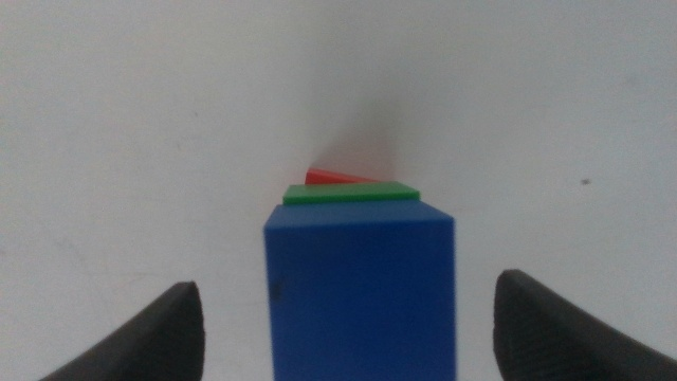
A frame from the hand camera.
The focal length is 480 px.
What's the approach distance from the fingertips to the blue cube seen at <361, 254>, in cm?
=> 5.1 cm.
